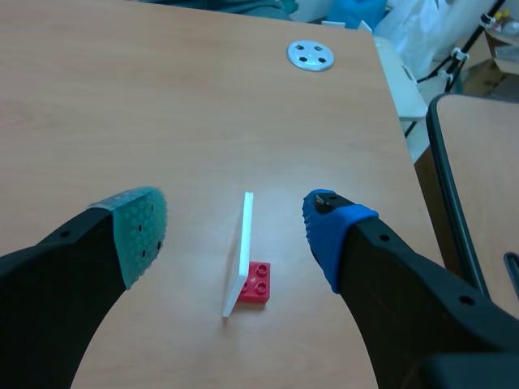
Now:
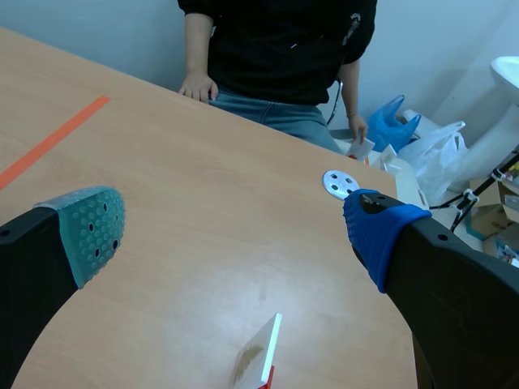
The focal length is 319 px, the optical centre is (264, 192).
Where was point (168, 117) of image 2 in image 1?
[81, 26]
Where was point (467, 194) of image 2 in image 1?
[455, 53]
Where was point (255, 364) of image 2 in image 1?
[235, 260]
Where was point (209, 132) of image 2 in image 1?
[137, 31]
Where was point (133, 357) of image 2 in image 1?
hidden
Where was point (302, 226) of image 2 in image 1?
[273, 109]
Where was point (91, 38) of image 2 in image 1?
out of view
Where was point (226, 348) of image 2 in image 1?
[212, 259]
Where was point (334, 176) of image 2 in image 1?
[300, 47]
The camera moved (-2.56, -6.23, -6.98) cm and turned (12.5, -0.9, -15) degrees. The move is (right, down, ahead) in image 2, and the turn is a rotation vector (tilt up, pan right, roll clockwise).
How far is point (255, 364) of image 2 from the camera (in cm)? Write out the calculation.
Match in image 1: (235, 260)
Lens distortion: small
With the camera's turn undone = (235, 260) rotated by (-12.5, 0.9, 15) degrees = (211, 326)
Shift in x = 211 − 255 = -44 px
Pixels from centre = 211 − 264 = -53 px
Depth = (focal length × move right − pixels from centre × move ahead) ÷ shift = (319 × (-2.56) − (-53) × (-6.98)) ÷ (-44) = (-816.64 − 369.94) ÷ (-44) = -1186.58 ÷ (-44) = 27.0 cm
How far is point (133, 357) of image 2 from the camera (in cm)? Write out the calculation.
Match in image 1: hidden, so can't triangulate
Depth by eye ≈ 32.1 cm
